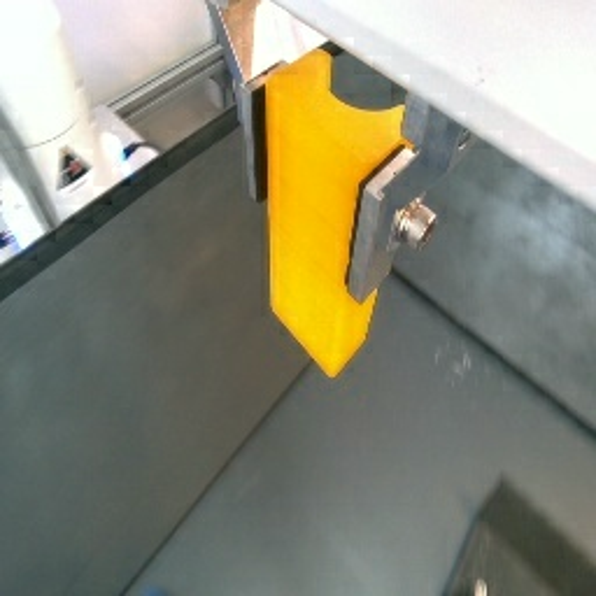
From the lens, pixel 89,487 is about 302 mm away.
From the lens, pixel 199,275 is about 353 mm away.
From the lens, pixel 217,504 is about 360 mm away.
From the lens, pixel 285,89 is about 130 mm away.
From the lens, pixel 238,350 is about 376 mm away.
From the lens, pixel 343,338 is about 176 mm away.
